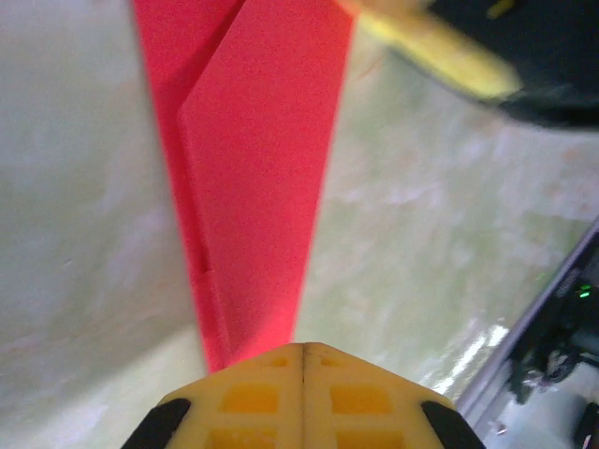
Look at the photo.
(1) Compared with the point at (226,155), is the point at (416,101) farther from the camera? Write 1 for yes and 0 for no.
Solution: 1
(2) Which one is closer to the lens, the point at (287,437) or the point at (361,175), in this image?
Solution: point at (287,437)
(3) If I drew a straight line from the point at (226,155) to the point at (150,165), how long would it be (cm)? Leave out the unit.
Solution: 2.0
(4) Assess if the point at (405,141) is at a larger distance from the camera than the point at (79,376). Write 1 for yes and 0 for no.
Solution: 1
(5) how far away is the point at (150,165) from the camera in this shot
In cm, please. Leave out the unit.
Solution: 8.6
